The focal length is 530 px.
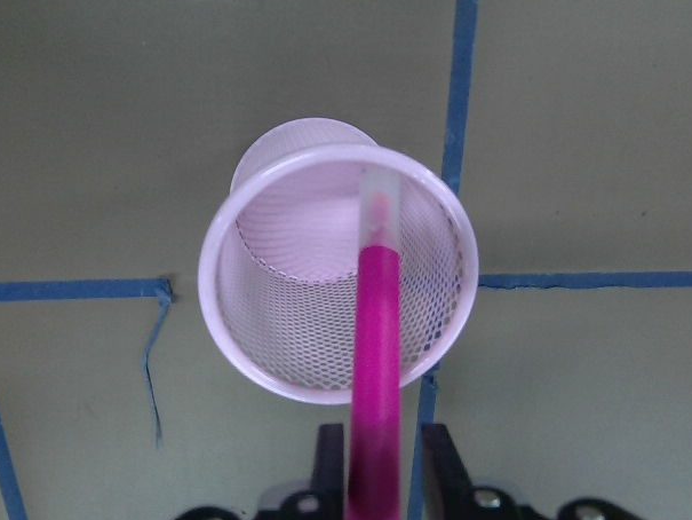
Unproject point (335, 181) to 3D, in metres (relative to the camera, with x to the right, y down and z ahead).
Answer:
(-0.005, -0.037, 0.251)

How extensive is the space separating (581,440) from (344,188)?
0.760 ft

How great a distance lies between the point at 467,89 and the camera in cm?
25.0

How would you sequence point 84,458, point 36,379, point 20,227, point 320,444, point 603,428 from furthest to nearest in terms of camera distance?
point 603,428, point 84,458, point 36,379, point 20,227, point 320,444

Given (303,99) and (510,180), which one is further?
(510,180)

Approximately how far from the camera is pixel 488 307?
11.64 inches

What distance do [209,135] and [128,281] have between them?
83 millimetres

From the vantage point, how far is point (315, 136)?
22.6 centimetres

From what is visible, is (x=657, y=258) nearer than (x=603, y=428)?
Yes

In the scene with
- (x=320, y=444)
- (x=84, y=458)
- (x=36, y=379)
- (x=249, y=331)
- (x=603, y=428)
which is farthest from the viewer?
(x=603, y=428)

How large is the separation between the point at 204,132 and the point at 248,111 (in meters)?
0.022

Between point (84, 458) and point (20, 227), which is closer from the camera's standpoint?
point (20, 227)

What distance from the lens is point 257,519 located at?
11.4 cm

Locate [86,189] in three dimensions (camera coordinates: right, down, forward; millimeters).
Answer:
(-119, -32, 243)

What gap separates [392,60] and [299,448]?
220 millimetres

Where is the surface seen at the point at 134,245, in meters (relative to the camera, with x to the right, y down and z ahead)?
(-0.102, -0.007, 0.256)

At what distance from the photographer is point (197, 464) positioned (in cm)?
30.9

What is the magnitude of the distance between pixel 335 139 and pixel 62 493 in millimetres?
256

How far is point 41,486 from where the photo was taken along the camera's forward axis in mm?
300

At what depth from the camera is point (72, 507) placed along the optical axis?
0.309 meters

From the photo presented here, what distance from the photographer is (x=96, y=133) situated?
0.235 m

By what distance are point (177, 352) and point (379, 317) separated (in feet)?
0.508

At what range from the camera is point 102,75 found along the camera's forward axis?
8.94 inches
